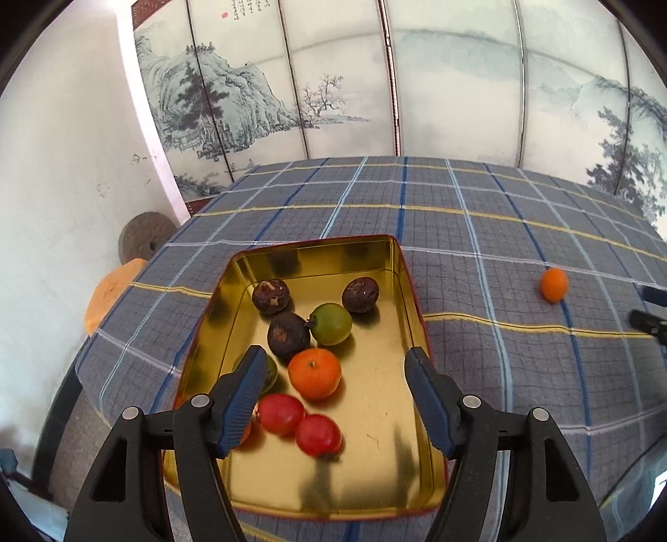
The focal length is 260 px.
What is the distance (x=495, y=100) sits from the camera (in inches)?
23.41

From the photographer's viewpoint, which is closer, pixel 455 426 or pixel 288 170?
pixel 455 426

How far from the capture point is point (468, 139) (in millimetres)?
740

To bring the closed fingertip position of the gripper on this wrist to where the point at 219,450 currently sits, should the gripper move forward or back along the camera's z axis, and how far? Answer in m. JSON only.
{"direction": "back", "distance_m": 0.073}

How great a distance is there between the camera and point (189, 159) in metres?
1.259

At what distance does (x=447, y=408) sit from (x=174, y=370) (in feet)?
0.840

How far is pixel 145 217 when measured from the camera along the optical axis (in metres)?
1.243

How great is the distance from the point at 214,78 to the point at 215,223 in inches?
42.99

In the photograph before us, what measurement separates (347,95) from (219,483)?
43.32 inches

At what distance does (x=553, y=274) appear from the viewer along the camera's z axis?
20.2cm

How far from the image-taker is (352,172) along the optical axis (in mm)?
525

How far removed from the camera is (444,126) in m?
0.738

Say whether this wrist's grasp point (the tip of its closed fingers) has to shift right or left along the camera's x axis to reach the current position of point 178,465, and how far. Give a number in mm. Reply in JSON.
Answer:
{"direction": "left", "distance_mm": 39}

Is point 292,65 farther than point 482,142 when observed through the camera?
Yes

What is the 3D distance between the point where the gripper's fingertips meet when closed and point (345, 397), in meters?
0.077

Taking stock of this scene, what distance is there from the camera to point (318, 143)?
1051mm

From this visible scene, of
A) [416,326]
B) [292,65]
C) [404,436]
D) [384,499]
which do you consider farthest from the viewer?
[292,65]

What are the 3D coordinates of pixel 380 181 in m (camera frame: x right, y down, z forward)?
(0.091, -0.199, 0.473)

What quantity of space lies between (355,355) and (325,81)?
3.504ft

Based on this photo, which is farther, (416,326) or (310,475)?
(416,326)

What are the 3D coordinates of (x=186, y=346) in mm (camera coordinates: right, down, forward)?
(-162, 70, 241)

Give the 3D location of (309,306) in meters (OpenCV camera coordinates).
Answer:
(-0.025, 0.024, 0.257)

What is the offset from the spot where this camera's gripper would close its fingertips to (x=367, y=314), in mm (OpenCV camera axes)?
(31, -5, 109)

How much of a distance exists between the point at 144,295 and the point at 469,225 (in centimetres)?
49.9

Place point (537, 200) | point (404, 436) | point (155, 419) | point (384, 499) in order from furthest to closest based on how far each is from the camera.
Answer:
point (537, 200), point (404, 436), point (384, 499), point (155, 419)

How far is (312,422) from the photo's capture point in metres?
0.150

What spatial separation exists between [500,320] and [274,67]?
1269 millimetres
